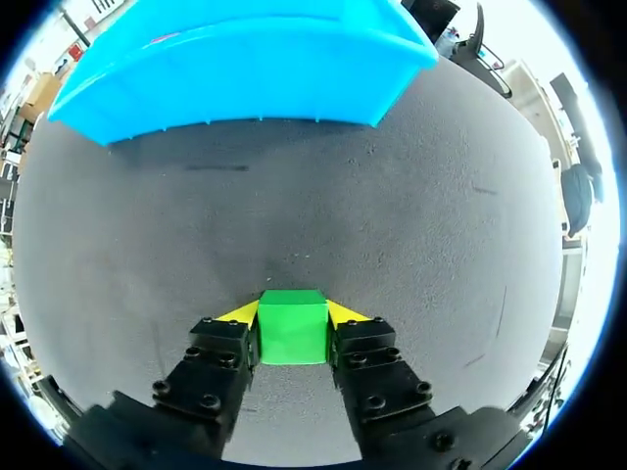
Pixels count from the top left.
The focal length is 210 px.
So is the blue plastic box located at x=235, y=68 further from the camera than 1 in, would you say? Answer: Yes
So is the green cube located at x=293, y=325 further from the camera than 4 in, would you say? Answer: No
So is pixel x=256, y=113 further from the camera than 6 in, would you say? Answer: No
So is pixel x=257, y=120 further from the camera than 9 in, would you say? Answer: No
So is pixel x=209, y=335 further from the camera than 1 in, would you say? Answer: Yes
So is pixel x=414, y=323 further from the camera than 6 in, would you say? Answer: No
